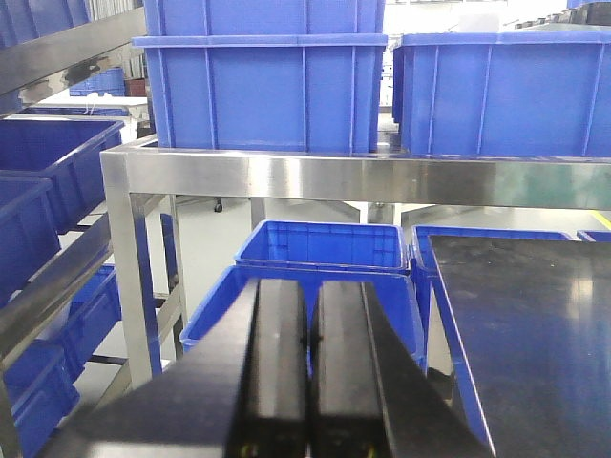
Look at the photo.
- Distance of the spot at (x=588, y=349) from the lens?
[A] 179 mm
[B] 848 mm
[C] 390 mm
[D] 1846 mm
- C
- Work out how far the spot at (x=284, y=159) is from the camera's viewpoint.
[A] 251 mm
[B] 395 mm
[C] 623 mm
- C
- For the spot at (x=205, y=339) and the spot at (x=114, y=194), whose distance to the camera is larger?
[A] the spot at (x=205, y=339)
[B] the spot at (x=114, y=194)
- B
- Which is at a greater distance from the camera, the spot at (x=413, y=78) or the spot at (x=237, y=305)?
[A] the spot at (x=237, y=305)
[B] the spot at (x=413, y=78)
- B
- What's the distance between the spot at (x=205, y=339) and the spot at (x=284, y=159)?
[A] 258 mm
[B] 538 mm
[C] 123 mm
- B
